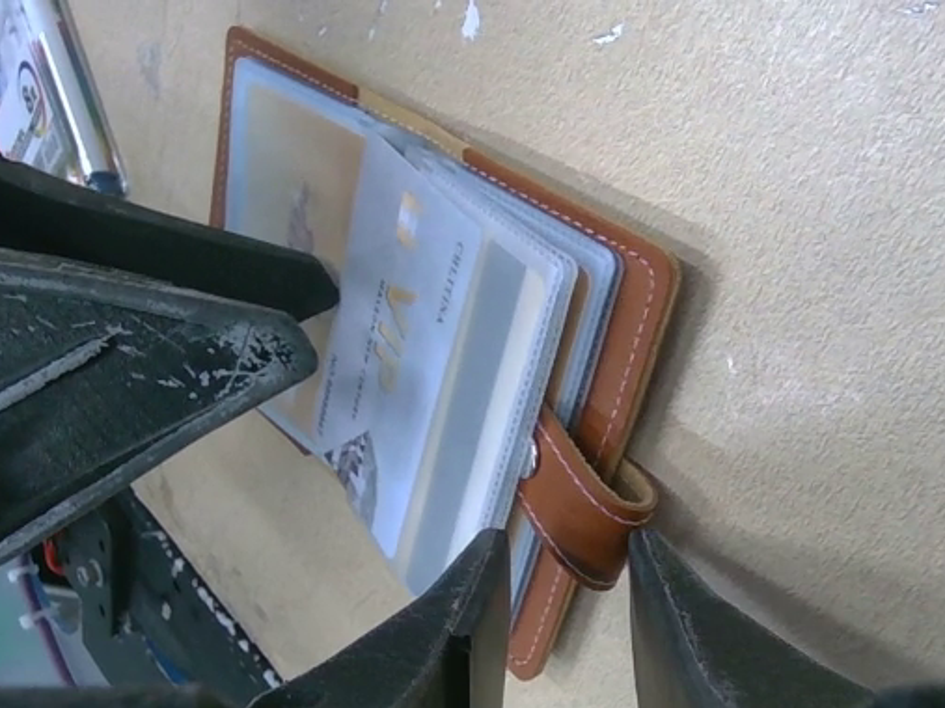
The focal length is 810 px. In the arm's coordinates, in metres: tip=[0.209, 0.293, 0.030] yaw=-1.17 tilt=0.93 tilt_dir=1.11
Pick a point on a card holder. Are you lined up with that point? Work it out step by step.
Card holder: at (586, 494)
Where the gripper would land if lowered vertically: (590, 534)
Error right in the image ≈ -0.001 m
Error up in the image ≈ 0.007 m
Image right, in the arm's axes = (cos(yaw), sin(yaw)) = (cos(-1.17), sin(-1.17)) = (0.390, -0.921)
Image up, in the arm's axes = (-sin(yaw), cos(yaw)) = (0.921, 0.390)
Move = error right · image right + error up · image up = -0.001 · (0.390, -0.921) + 0.007 · (0.921, 0.390) = (0.006, 0.004) m
Goal = tip + move = (0.209, 0.293) + (0.006, 0.004) = (0.215, 0.297) m
Length of the move = √(0.006² + 0.004²) = 0.007 m
Lined up (within 0.02 m)? 0.007 < 0.02, so yes
